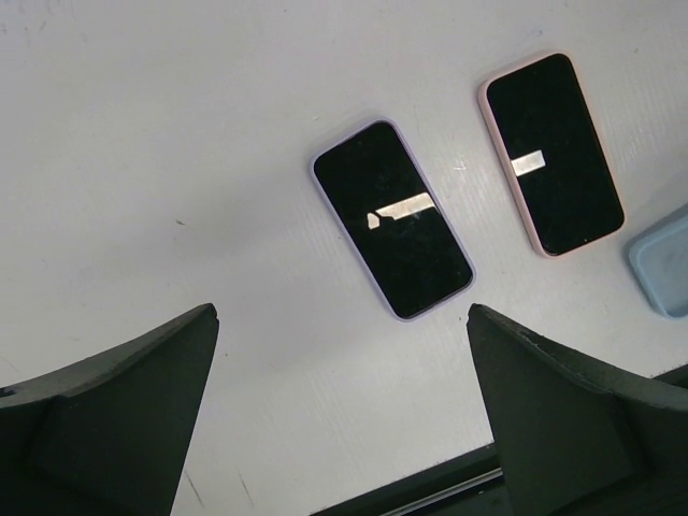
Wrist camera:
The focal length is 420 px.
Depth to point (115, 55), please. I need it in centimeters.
That's 31.5 centimeters.
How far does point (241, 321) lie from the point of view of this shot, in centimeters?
The depth is 34.2 centimeters.
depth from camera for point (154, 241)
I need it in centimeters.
It's roughly 33.3 centimeters from the lens.
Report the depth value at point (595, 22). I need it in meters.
Maybe 0.320 meters.
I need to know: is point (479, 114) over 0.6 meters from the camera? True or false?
False
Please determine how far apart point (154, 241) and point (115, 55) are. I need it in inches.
roughly 5.6 inches
